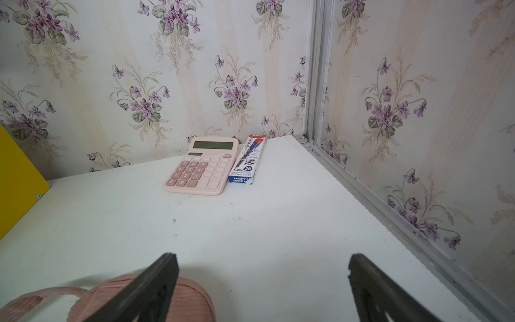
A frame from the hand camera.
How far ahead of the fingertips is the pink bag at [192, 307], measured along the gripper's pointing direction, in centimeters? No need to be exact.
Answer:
3 cm
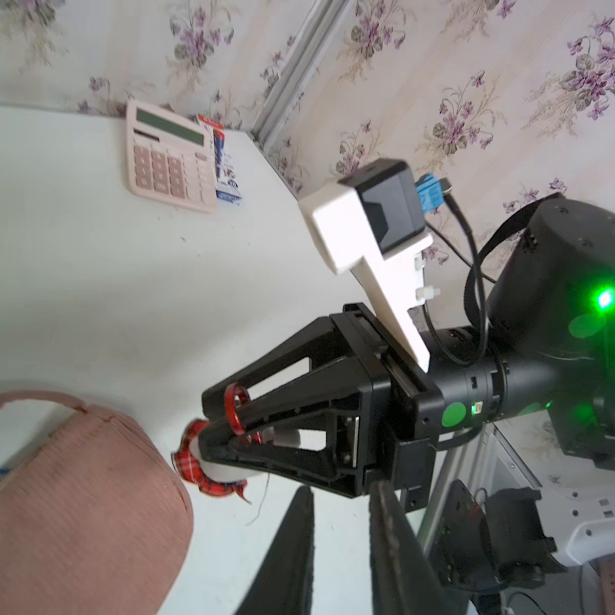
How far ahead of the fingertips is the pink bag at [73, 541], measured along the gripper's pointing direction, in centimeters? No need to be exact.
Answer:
8 cm
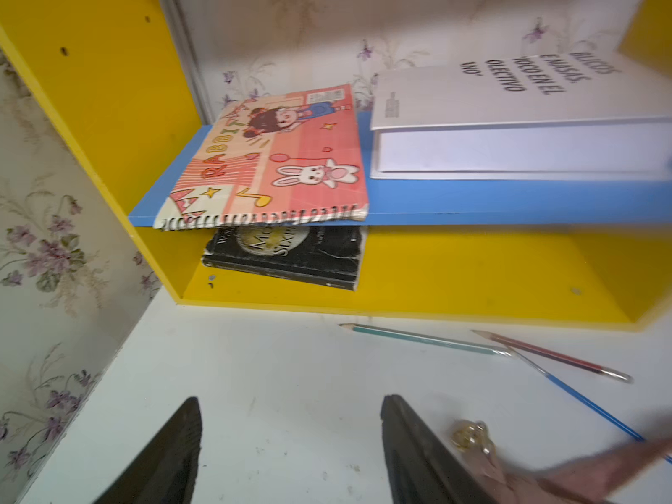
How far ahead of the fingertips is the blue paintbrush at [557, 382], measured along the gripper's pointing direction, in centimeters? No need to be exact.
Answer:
11 cm
